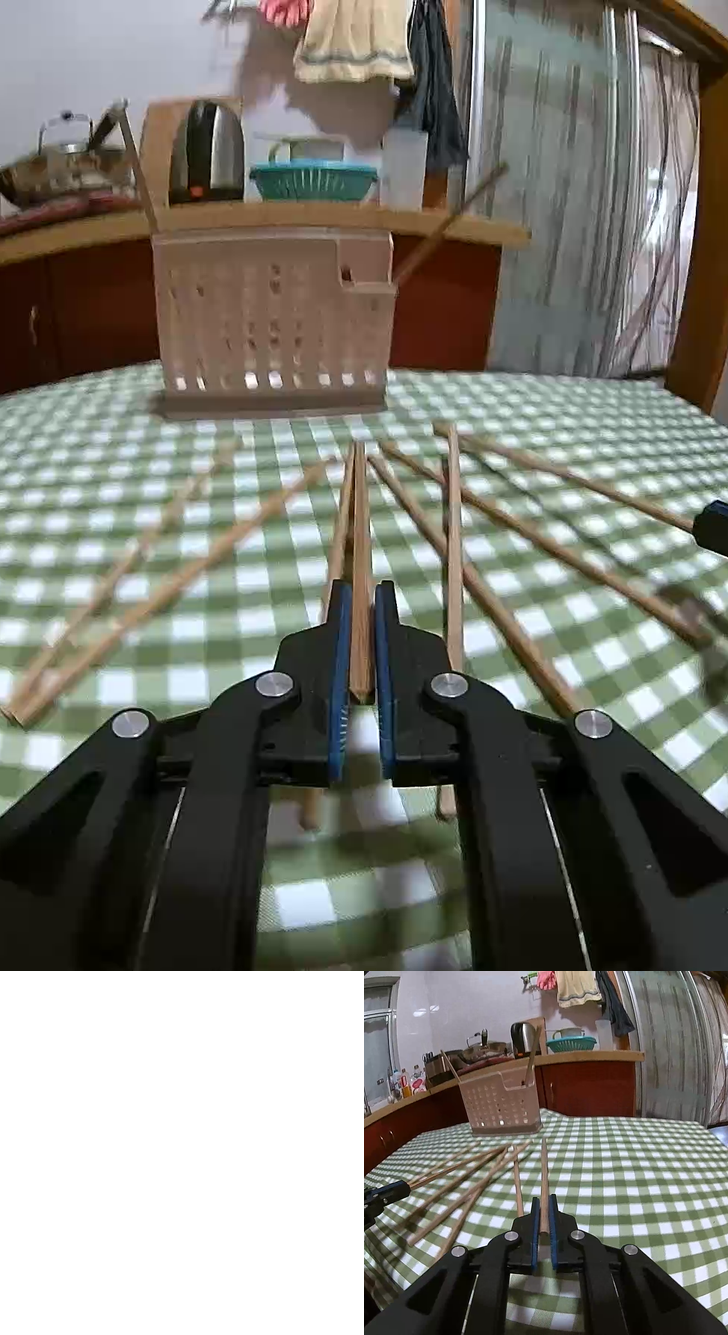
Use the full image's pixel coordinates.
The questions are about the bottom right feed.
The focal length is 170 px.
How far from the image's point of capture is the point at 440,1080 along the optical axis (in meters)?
0.917

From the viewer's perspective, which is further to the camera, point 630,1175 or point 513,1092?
point 513,1092

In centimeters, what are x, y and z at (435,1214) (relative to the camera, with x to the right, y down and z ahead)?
(-14.7, 8.1, 18.2)

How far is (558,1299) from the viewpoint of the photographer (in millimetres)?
92

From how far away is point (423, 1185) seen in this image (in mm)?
245

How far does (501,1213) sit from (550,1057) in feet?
1.982

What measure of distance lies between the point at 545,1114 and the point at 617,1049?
803 mm

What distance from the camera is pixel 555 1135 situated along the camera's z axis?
351mm

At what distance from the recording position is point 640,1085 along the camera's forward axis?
1.171 m

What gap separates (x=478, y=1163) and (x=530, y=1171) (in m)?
0.099

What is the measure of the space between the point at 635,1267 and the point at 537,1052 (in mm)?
932

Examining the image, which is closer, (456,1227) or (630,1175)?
(456,1227)

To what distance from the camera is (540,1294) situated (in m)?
0.096

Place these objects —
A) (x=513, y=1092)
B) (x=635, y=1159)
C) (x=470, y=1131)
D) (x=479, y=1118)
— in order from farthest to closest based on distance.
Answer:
(x=470, y=1131) > (x=479, y=1118) > (x=513, y=1092) > (x=635, y=1159)

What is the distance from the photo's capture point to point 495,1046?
0.859 m

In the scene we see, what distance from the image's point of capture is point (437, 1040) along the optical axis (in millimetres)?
1208

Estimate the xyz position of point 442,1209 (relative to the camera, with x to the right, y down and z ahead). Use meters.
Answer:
(-0.138, 0.074, 0.190)
